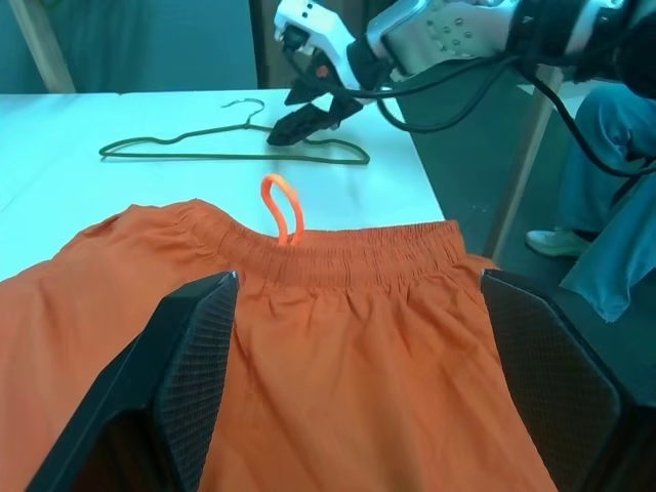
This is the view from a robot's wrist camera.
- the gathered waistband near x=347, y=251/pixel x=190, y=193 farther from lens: pixel x=190, y=193
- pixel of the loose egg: no loose egg visible
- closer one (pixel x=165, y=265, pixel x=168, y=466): pixel x=168, y=466
